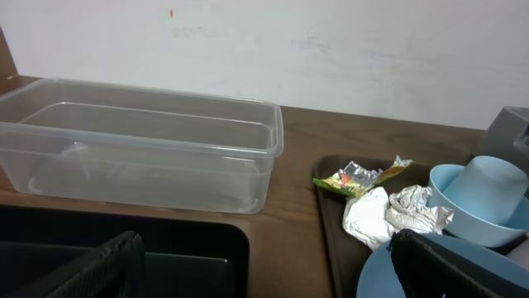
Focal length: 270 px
Input: How far ahead of the fingertips, in the direction they point, is the small light-blue bowl at column 491, row 235?
Options: 8.5 cm | 15.5 cm
Output: 15.5 cm
Input: Please say whether the small light-blue bowl at column 491, row 235 lies to the right of the robot's hand.
Options: Yes | No
Output: Yes
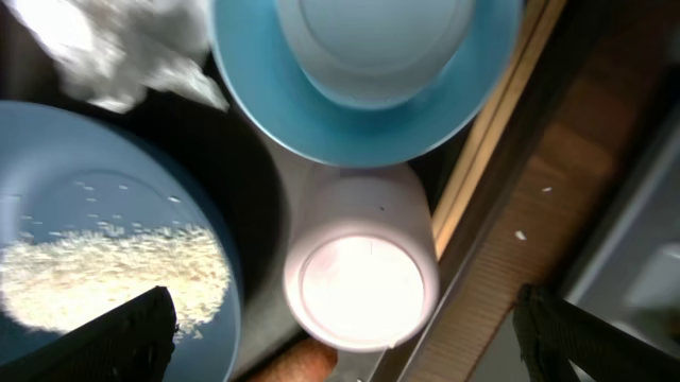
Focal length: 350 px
Input: How far ahead of the fingertips, in the direction they point, is the small light-blue bowl at column 343, row 137?
Options: 3.4 cm | 5.4 cm | 14.0 cm | 8.7 cm
Output: 8.7 cm
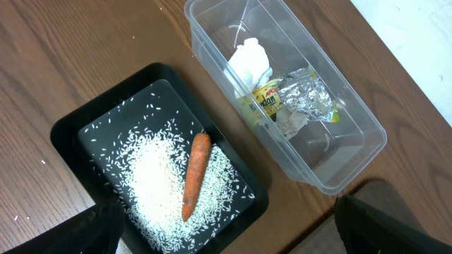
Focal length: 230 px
Input: How far ahead of the fingertips, in the direction they point, is the white tissue at column 248, row 61?
Options: 31.6 cm | 10.0 cm | 17.7 cm
Output: 31.6 cm
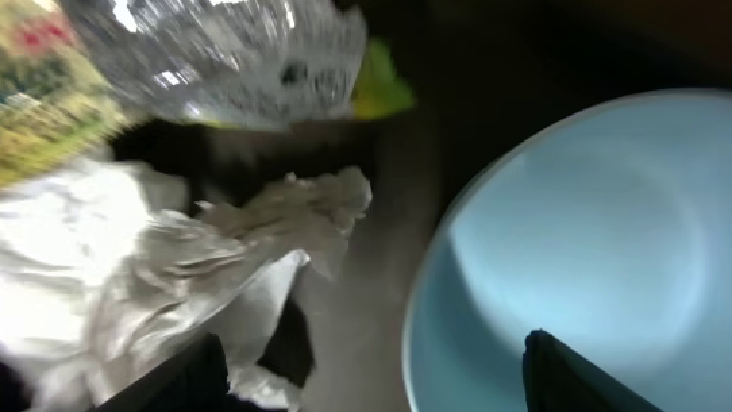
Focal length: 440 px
Input: How far ahead of the fingertips, in the direction they point, is the small light-blue bowl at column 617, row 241?
Options: 3.6 cm | 2.2 cm | 1.3 cm | 6.1 cm
Output: 6.1 cm
